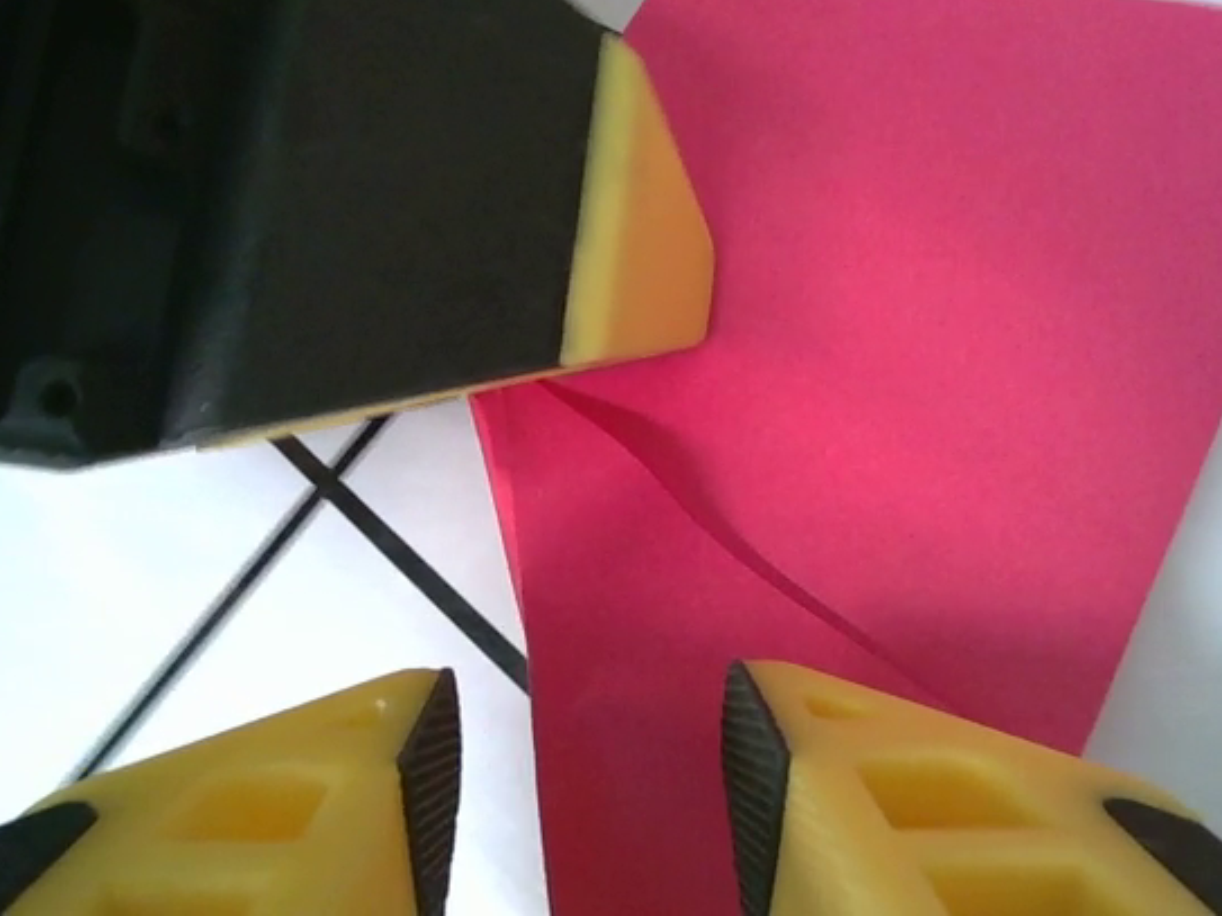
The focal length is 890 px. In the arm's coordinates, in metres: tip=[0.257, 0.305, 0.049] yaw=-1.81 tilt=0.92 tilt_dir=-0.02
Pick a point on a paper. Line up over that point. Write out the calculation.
Paper: at (1002, 201)
Spot straight below the gripper: (665, 731)
Offset right in the image ~ 0.057 m
Offset up in the image ~ 0.073 m
Image right, in the arm's axes = (cos(yaw), sin(yaw)) = (cos(-1.81), sin(-1.81)) = (-0.237, -0.972)
Image up, in the arm's axes = (-sin(yaw), cos(yaw)) = (0.972, -0.237)
Move = offset right * image right + offset up * image up = 0.057 * (-0.237, -0.972) + 0.073 * (0.972, -0.237) = (0.057, -0.073) m
New position = tip + move = (0.257, 0.305) + (0.057, -0.073) = (0.314, 0.232) m
Length of the move = sqrt(0.057**2 + (-0.073)**2) = 0.093 m
Already lined up (within 0.02 m)? 0.093 >= 0.02, so no
